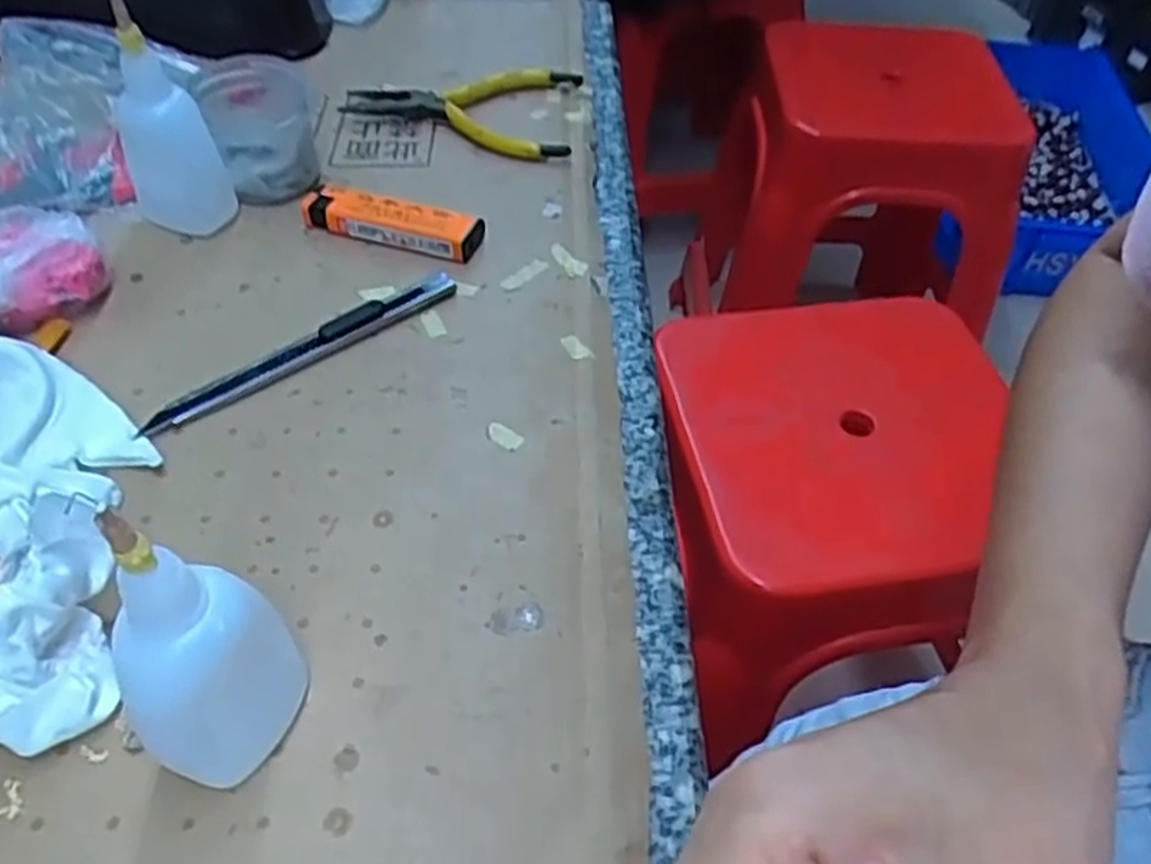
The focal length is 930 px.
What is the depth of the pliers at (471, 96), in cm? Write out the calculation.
Edge pixels: (339, 110), (583, 78)
Real span across the view ≈ 12.9 cm
Apparent span = √((583 - 339)² + (110 - 78)²) = 246 px
Distance from the camera = focal length · real span / apparent span = 930 · 12.9 / 246 = 48.8 cm
